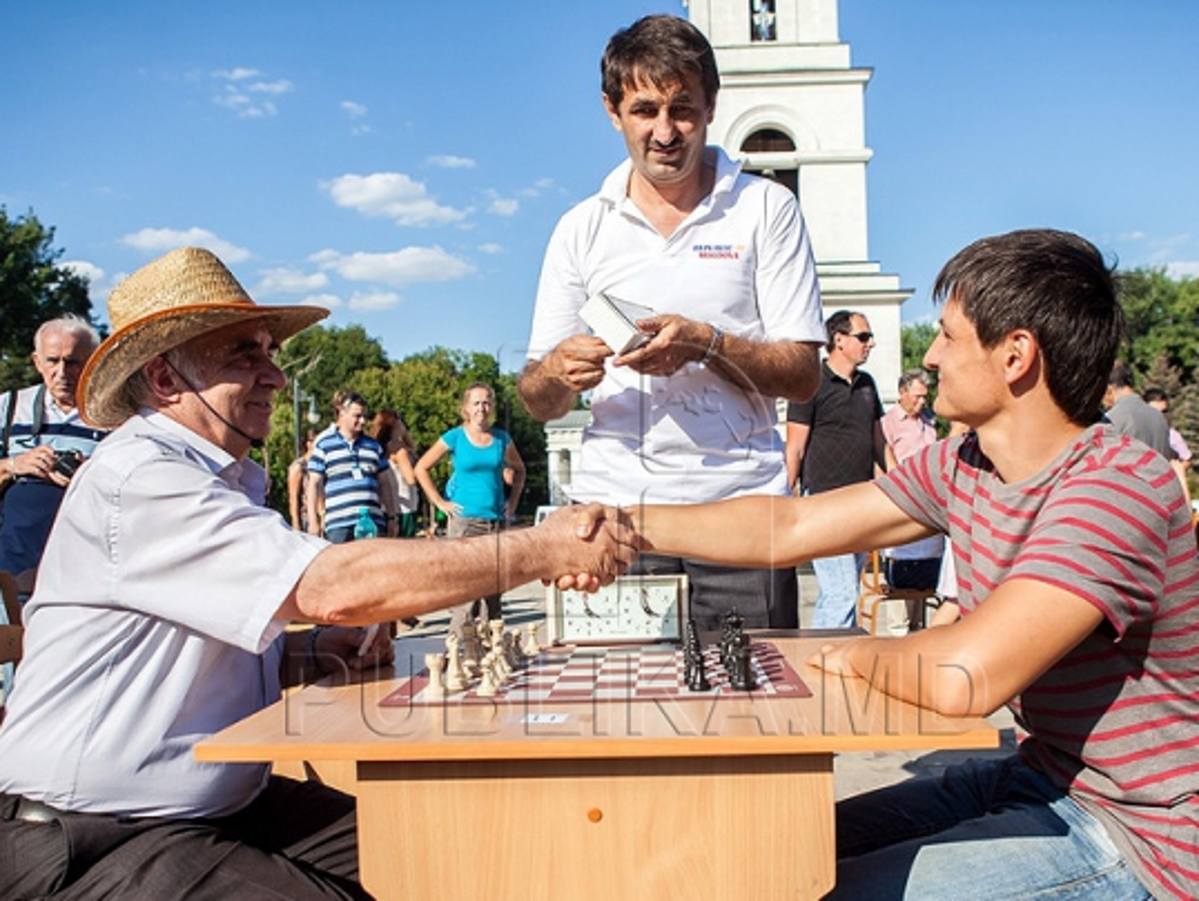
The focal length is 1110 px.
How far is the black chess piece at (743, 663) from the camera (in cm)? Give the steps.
Edges: (732, 630), (745, 691)
Physical size ≈ 11.7 cm
Size in the image = √((745 − 732)² + (691 − 630)²) = 62 px
Depth = focal length × physical size ÷ size in the image = 1110 × 11.7 ÷ 62 = 209.5 cm
